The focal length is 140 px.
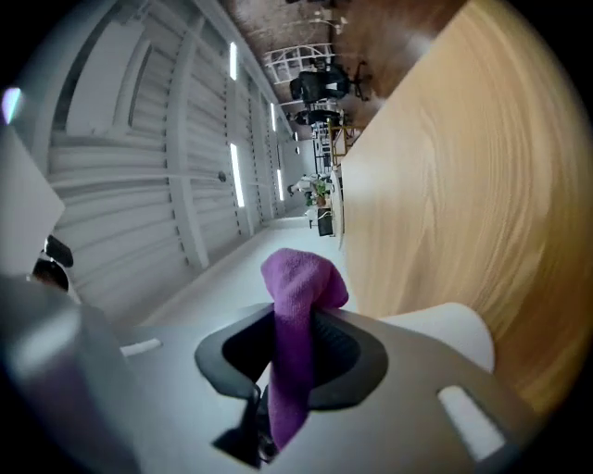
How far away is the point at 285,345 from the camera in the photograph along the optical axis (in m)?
0.08

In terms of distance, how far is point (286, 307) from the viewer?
3.59 inches

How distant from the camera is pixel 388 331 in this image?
2.44 inches

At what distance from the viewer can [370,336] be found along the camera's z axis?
0.201 ft

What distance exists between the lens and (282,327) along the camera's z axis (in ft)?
0.29

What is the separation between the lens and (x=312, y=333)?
3.51 inches

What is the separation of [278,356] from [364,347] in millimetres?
63

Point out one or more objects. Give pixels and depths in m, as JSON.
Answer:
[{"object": "cloth", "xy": [296, 302], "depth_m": 0.092}]

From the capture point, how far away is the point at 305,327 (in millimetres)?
87

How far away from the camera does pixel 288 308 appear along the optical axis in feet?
0.30

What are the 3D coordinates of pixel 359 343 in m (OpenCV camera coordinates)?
(0.033, 0.057, 0.059)

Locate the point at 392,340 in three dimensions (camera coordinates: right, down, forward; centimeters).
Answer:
(5.1, 5.7, 5.6)
